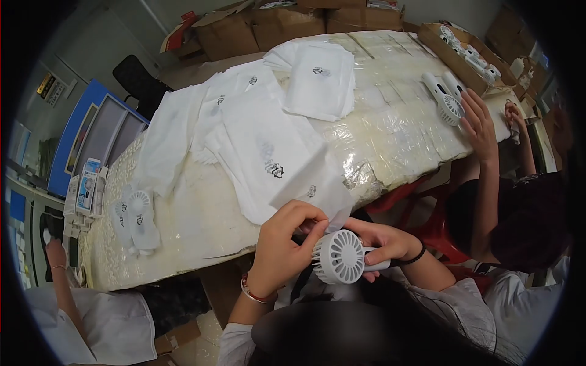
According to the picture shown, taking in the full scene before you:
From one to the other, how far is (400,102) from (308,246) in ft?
1.032

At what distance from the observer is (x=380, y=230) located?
0.239 meters

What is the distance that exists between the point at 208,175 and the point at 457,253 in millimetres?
868

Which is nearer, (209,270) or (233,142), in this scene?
(233,142)

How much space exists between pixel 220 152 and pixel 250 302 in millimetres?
267

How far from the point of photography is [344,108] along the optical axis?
0.295m

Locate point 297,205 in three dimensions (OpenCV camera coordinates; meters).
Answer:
(0.007, 0.017, 0.235)

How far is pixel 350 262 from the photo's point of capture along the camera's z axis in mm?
191

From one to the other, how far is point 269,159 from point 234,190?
8.0cm

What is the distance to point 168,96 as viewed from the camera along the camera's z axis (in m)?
0.352

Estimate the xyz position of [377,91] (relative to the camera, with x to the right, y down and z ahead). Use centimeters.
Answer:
(16.9, -19.8, 30.3)

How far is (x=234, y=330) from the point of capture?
259 millimetres

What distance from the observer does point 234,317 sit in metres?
0.271

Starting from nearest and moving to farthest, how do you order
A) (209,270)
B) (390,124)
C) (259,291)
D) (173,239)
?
1. (259,291)
2. (390,124)
3. (173,239)
4. (209,270)

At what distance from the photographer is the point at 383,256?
0.681 ft

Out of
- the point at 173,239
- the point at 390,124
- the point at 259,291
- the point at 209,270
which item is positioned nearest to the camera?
the point at 259,291

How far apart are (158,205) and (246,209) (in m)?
0.230

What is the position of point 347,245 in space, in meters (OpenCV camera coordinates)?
(0.062, 0.060, 0.199)

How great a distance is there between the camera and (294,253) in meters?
0.212

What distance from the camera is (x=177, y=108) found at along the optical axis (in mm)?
332

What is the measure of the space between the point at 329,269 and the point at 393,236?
122 mm

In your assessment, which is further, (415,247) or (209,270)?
(209,270)

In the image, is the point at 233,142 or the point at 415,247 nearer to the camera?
the point at 415,247
